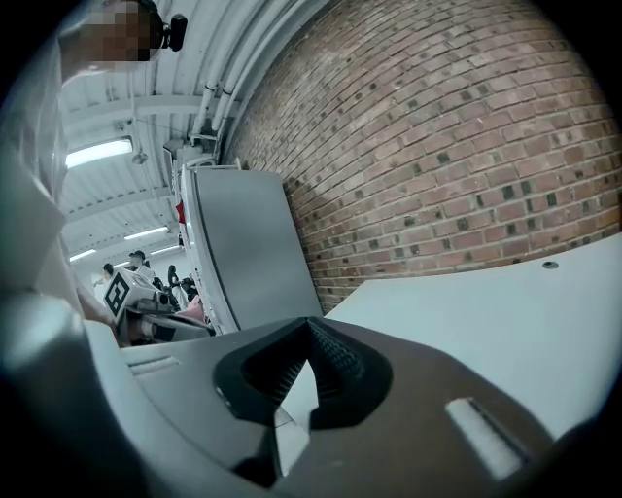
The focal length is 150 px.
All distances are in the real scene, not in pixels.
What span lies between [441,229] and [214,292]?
912 millimetres

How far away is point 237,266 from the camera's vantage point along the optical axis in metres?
0.625

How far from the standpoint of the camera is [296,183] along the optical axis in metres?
0.889

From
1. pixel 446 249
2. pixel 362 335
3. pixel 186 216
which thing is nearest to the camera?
pixel 362 335

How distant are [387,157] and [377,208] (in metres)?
0.216

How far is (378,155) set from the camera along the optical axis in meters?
0.512

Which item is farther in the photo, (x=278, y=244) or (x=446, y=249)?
(x=278, y=244)

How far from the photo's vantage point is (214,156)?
1.605 meters

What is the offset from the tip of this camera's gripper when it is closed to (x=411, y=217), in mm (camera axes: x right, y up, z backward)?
(397, 168, -388)

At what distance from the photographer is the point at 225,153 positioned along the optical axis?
1732mm

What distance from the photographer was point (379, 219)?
59.1cm

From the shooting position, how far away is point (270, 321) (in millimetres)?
673

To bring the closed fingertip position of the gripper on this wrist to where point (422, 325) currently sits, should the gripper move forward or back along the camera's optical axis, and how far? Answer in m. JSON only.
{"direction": "forward", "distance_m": 0.170}

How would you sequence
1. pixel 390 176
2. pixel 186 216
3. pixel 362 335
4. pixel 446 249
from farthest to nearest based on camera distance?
pixel 186 216 → pixel 390 176 → pixel 446 249 → pixel 362 335

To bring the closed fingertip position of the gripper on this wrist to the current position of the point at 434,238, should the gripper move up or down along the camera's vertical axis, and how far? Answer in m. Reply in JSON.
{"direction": "up", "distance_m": 0.084}

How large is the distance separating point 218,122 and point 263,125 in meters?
0.683

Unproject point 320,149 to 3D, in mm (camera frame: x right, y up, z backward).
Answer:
(53, 524, -699)

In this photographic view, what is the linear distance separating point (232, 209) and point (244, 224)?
0.301ft

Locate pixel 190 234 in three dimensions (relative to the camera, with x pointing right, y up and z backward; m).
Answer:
(-0.563, 0.058, -0.579)

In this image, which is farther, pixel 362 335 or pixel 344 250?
pixel 344 250

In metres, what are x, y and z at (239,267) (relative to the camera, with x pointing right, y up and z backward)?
(-0.325, -0.096, -0.631)

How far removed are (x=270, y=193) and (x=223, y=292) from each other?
23.46 inches

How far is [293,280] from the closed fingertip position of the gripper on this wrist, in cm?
72.7

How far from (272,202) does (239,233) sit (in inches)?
11.08

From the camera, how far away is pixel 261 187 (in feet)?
2.590

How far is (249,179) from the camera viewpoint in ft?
2.436

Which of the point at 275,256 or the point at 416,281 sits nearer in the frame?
the point at 416,281
